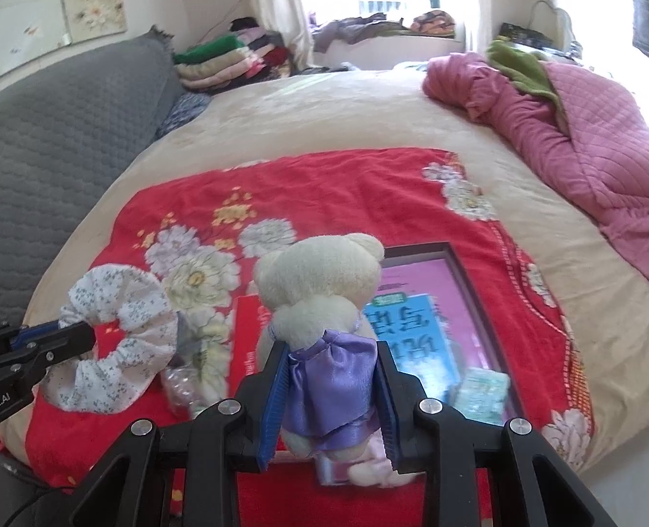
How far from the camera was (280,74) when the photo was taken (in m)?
1.742

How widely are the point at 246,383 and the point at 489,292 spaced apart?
15.46 inches

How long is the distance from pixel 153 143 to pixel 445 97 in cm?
124.6

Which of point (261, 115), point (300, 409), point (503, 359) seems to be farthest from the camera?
point (261, 115)

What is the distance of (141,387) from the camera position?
15.2 cm

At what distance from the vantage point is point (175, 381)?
0.309 m

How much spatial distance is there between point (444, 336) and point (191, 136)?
1148mm

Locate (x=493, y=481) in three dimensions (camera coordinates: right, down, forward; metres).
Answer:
(0.047, 0.061, 0.057)

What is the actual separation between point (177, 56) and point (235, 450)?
7.094 ft

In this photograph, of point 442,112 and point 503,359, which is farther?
point 442,112

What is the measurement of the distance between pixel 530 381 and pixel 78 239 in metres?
1.063

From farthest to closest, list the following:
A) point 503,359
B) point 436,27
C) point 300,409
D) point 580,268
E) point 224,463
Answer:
point 436,27 → point 580,268 → point 503,359 → point 300,409 → point 224,463

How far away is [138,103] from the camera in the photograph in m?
1.075

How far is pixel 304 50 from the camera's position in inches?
80.82

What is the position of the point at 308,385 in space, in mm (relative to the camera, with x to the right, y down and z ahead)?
(-6, 44, 102)

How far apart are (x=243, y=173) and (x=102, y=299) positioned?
59.6 centimetres

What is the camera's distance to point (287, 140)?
83.9 cm

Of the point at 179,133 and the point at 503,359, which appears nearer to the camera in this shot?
the point at 503,359

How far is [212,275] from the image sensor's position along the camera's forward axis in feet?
1.596

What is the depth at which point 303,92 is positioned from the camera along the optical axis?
1255mm

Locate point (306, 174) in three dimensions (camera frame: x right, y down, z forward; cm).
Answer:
(-4.0, -20.0, 65.2)

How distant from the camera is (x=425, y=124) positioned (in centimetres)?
83.9

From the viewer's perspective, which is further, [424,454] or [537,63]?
[537,63]
